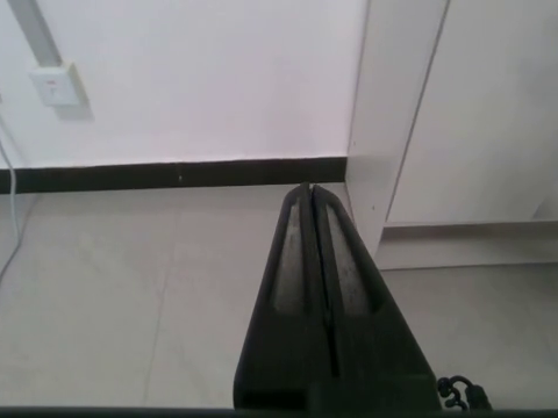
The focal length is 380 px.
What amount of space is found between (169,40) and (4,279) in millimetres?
500

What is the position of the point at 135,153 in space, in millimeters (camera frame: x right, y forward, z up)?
(-281, 740, 107)

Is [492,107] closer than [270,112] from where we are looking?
Yes

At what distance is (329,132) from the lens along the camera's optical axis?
0.74 metres

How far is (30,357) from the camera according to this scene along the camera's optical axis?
0.57m

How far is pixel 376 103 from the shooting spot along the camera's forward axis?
57.5 centimetres

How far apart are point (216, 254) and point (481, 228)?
498mm

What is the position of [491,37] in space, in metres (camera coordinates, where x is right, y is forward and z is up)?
(0.215, 0.384, 0.174)

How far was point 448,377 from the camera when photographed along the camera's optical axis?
55.4cm

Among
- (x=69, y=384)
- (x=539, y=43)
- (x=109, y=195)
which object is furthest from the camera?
(x=109, y=195)

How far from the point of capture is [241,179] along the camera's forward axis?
31.30 inches

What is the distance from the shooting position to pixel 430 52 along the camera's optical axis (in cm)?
39.2

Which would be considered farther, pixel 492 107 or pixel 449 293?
pixel 449 293

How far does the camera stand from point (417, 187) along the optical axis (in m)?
0.53

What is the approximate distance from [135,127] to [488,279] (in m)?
0.70

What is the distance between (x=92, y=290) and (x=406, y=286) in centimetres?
54.0

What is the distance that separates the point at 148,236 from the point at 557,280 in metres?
0.75

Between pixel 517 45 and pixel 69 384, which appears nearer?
pixel 517 45

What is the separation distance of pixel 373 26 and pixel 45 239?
0.68 m

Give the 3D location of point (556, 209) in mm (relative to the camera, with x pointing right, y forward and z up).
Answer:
(440, 598, -1)

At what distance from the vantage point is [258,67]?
0.65m

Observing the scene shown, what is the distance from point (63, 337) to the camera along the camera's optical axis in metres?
0.59

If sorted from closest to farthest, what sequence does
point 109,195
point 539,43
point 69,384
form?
point 539,43 < point 69,384 < point 109,195
